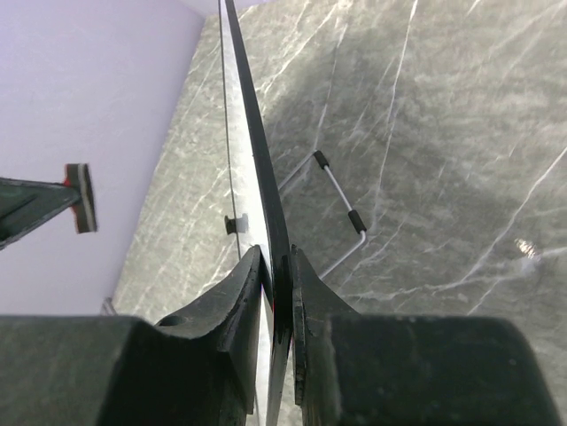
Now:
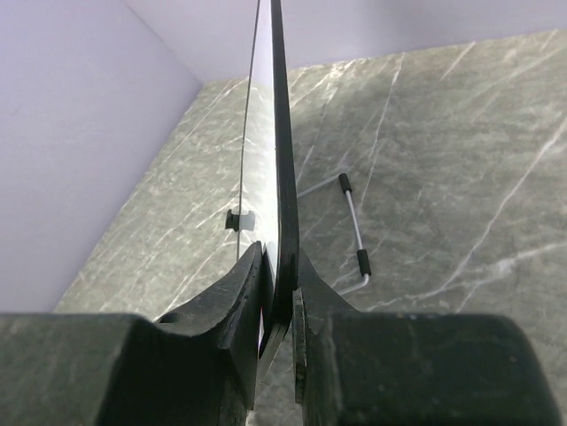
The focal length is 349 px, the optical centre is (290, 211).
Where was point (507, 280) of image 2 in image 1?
[529, 279]
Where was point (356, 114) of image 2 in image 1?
[370, 64]
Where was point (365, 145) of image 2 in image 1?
[381, 105]
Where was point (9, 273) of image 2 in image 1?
[77, 246]
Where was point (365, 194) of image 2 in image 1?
[383, 168]
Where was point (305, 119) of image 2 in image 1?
[315, 68]
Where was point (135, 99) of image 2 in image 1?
[138, 55]
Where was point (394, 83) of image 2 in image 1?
[413, 18]
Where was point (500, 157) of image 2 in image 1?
[534, 128]
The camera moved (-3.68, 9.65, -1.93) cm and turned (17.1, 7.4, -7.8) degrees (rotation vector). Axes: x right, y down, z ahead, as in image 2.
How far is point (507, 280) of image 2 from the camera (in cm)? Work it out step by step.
Match in image 1: (529, 279)
Lens distortion: small
With the camera's turn undone = (529, 279) rotated by (-17.1, -7.4, 7.8) degrees = (473, 419)
Parallax in y = 419 - 280 = 139 px
Pixels from centre = 419 - 211 = 208 px
Depth = (focal length · move down - pixels from centre · move ahead) / parallax = (349 · 9.65 - 208 · (-1.93)) / 139 = (3367.85 - (-401.44)) / 139 = 3769.29 / 139 = 27.1 cm
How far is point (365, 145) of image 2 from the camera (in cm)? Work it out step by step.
Match in image 1: (381, 105)
Lens distortion: small
With the camera's turn undone = (381, 105) rotated by (-17.1, -7.4, 7.8) degrees = (337, 223)
Parallax in y = 223 - 145 = 78 px
Pixels from centre = 223 - 211 = 12 px
Depth = (focal length · move down - pixels from centre · move ahead) / parallax = (349 · 9.65 - 12 · (-1.93)) / 78 = (3367.85 - (-23.16)) / 78 = 3391.01 / 78 = 43.5 cm
